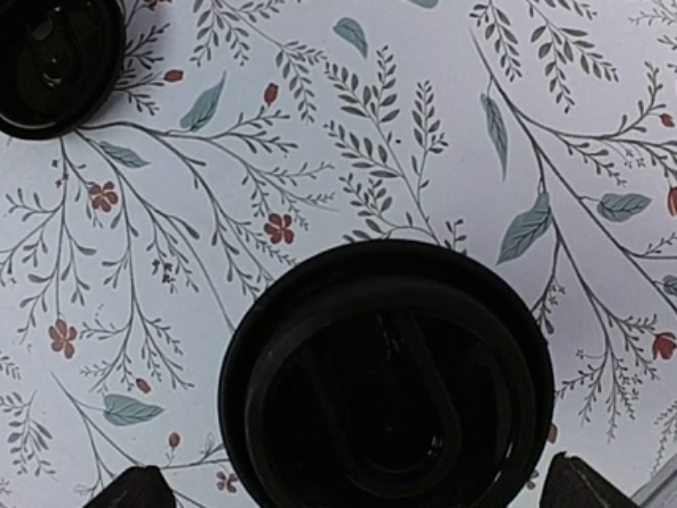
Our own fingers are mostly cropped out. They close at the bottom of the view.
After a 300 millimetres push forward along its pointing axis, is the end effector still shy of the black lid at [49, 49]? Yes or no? no
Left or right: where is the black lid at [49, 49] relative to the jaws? Left.
